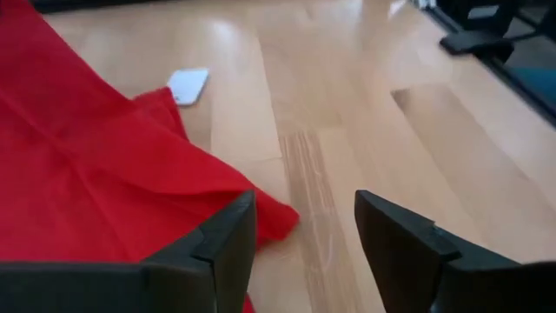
The white card located at (188,78): lateral and vertical shift needed to align the TCP? Left: 93 mm, up: 37 mm.
What's the sideways correction so the jaws line up with the cloth located at (110,185)? Left: 113 mm.
How far ahead of the fingertips is the cloth located at (110,185), measured along the gripper's pointing direction? 58 mm.
Please estimate how far the white card located at (188,78) lies ahead of the gripper tips along its pointing axis. 165 mm.
